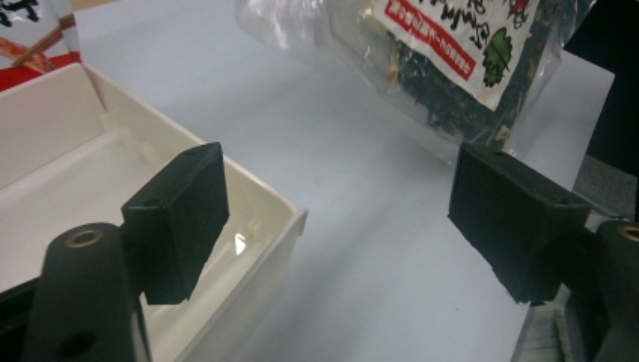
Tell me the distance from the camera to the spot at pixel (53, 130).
Approximately 21.8 cm.
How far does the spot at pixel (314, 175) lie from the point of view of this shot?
Roughly 25.8 cm.
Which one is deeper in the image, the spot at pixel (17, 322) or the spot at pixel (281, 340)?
The farther one is the spot at pixel (281, 340).
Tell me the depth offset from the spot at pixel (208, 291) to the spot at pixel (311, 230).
By about 3.7 cm.
